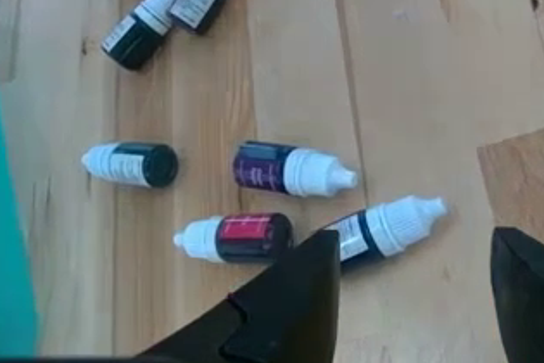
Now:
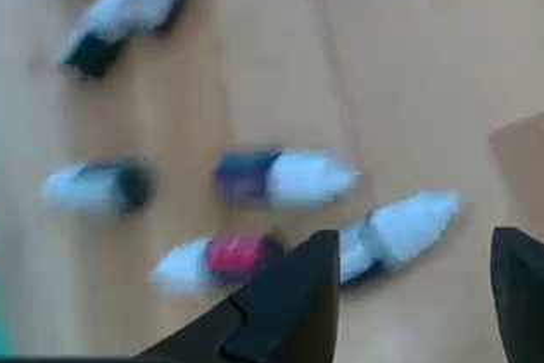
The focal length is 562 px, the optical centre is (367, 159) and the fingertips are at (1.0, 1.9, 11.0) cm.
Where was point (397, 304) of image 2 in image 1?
[385, 292]
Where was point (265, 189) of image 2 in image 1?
[278, 176]
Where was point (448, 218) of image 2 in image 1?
[434, 219]
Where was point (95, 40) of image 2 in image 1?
[140, 34]
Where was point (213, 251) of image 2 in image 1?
[227, 225]
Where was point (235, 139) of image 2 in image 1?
[256, 130]
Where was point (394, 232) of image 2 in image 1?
[387, 226]
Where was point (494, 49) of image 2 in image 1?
[492, 73]
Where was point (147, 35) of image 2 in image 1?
[185, 34]
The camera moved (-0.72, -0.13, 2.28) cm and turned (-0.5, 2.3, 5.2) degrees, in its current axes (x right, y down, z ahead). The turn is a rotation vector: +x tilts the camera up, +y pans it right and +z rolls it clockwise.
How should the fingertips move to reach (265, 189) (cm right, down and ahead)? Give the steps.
Match in image 1: (278, 176)
Lens distortion: small
Without the rotation = (278, 176) rotated by (0.5, -2.3, -5.2) degrees = (256, 180)
Shift in x = 256 - 265 = -9 px, too small to triangulate
Depth by eye ≈ 18.3 cm
Right of the camera = (x - centre x) · depth / focal length = (265 - 367) · 18.3 / 562 = -3.3 cm
Down from the camera = (y - centre y) · depth / focal length = (189 - 159) · 18.3 / 562 = 1.0 cm
Offset = (right, down, depth) - fingertips = (-3.3, 1.0, 18.3) - (1.0, 1.9, 11.0) = (-4.3, -0.9, 7.3) cm
Between the fingers? no
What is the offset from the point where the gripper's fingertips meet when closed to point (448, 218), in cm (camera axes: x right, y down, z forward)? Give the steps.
Match in image 1: (434, 219)
Lens distortion: small
Without the rotation = (434, 219) rotated by (0.5, -2.3, -5.2) degrees = (416, 209)
Shift in x = 416 - 448 = -32 px
Pixels from centre = 416 - 367 = 49 px
Depth = (focal length · move right - pixels from centre · move ahead) / shift = (562 · (-0.72) - 49 · 2.28) / (-32) = (-404.64 - 111.72) / (-32) = -516.36 / (-32) = 16.1 cm
Right of the camera = (x - centre x) · depth / focal length = (448 - 367) · 16.1 / 562 = 2.3 cm
Down from the camera = (y - centre y) · depth / focal length = (218 - 159) · 16.1 / 562 = 1.7 cm
Offset = (right, down, depth) - fingertips = (2.3, 1.7, 16.1) - (1.0, 1.9, 11.0) = (1.3, -0.2, 5.1) cm
Between the fingers? no
